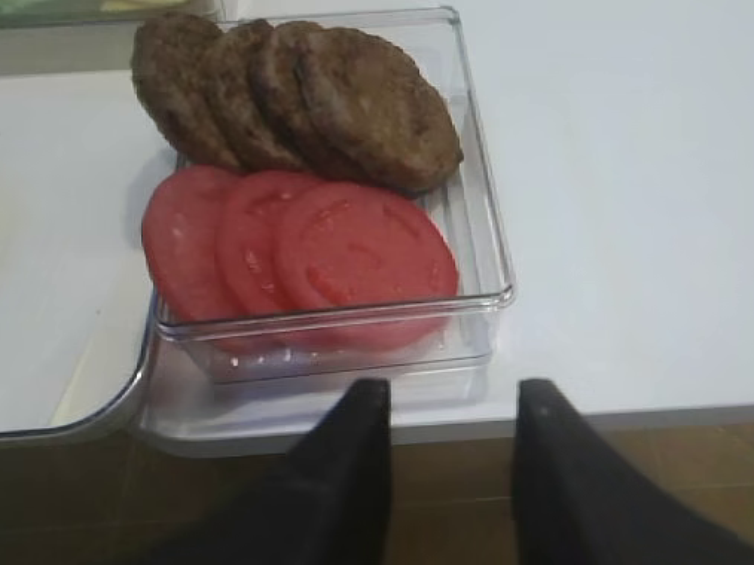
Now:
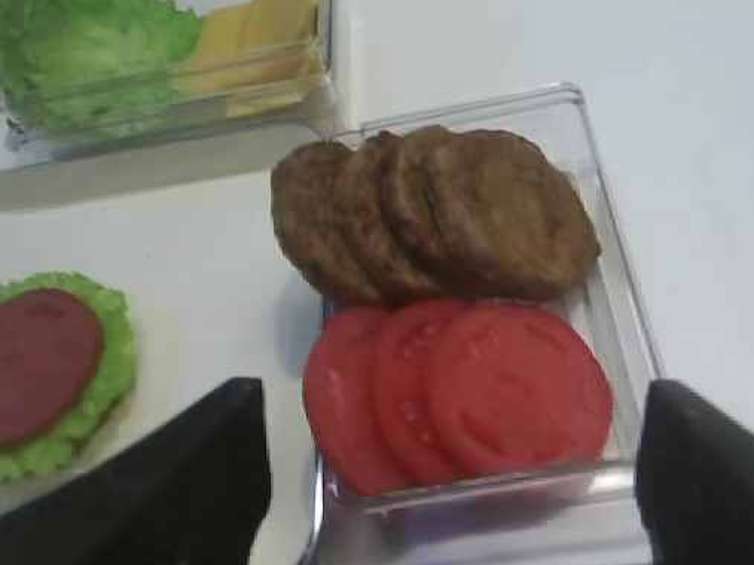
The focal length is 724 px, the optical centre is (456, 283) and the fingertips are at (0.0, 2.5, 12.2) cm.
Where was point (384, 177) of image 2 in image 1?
[255, 54]
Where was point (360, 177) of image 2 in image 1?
[230, 49]
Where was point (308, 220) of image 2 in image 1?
[169, 73]
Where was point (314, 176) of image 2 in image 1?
[182, 40]
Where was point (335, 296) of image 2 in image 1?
[191, 155]
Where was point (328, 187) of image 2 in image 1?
[196, 55]
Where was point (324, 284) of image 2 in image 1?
[181, 140]
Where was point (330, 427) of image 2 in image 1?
[169, 261]
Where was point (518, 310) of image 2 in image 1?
[377, 194]
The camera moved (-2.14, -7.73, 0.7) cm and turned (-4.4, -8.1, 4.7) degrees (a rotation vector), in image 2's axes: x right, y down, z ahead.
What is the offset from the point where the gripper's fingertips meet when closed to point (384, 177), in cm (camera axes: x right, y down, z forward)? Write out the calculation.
Match in image 1: (255, 54)
Lens distortion: small
Corrected for the turn = (255, 54) rotated by (4.4, 8.1, -4.7) degrees = (338, 13)
Disparity in y = 13 − 177 = -164 px
Pixels from centre = 13 − 283 = -270 px
Depth = (focal length × move down − pixels from centre × move ahead) / disparity = (724 × (-7.73) − (-270) × 0.7) / (-164) = (-5596.52 − (-189)) / (-164) = -5407.52 / (-164) = 33.0 cm
Right of the camera = (x − centre x) × depth / focal length = (384 − 456) × 33.0 / 724 = -3.3 cm
Down from the camera = (y − centre y) × depth / focal length = (177 − 283) × 33.0 / 724 = -4.8 cm
Offset = (right, down, depth) − fingertips = (-3.3, -4.8, 33.0) − (0.0, 2.5, 12.2) = (-3.3, -7.3, 20.8) cm
Is that point where the fingertips would close? no
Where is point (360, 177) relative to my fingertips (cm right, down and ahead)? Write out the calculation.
Match in image 1: (230, 49)
Lens distortion: small
Corrected for the turn = (230, 49) rotated by (4.4, 8.1, -4.7) degrees = (313, 11)
Disparity in y = 11 − 177 = -166 px
Pixels from centre = 11 − 283 = -272 px
Depth = (focal length × move down − pixels from centre × move ahead) / disparity = (724 × (-7.73) − (-272) × 0.7) / (-166) = (-5596.52 − (-190.4)) / (-166) = -5406.12 / (-166) = 32.6 cm
Right of the camera = (x − centre x) × depth / focal length = (360 − 456) × 32.6 / 724 = -4.3 cm
Down from the camera = (y − centre y) × depth / focal length = (177 − 283) × 32.6 / 724 = -4.8 cm
Offset = (right, down, depth) − fingertips = (-4.3, -4.8, 32.6) − (0.0, 2.5, 12.2) = (-4.3, -7.3, 20.4) cm
Is that point where the fingertips would close? no
